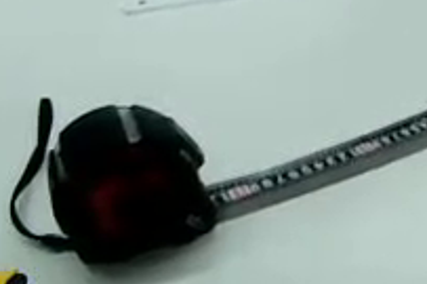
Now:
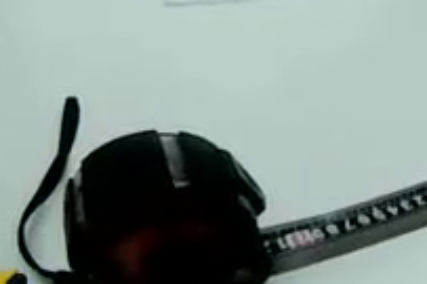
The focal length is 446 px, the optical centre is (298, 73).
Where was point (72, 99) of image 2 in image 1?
[46, 100]
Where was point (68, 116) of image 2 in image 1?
[43, 114]
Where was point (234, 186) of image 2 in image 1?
[176, 143]
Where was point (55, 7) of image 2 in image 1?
[23, 23]
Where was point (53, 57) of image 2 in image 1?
[21, 67]
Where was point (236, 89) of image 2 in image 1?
[186, 80]
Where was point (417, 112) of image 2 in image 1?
[347, 87]
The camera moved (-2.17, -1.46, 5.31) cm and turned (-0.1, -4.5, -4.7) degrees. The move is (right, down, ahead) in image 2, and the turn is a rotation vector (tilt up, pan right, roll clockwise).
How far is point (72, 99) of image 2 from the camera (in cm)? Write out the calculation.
In image 1: (46, 100)
Lens distortion: too large to triangulate
Estimated depth ~ 31.9 cm
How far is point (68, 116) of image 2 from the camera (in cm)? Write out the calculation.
In image 1: (43, 114)
Lens distortion: too large to triangulate
Estimated depth ~ 30.2 cm
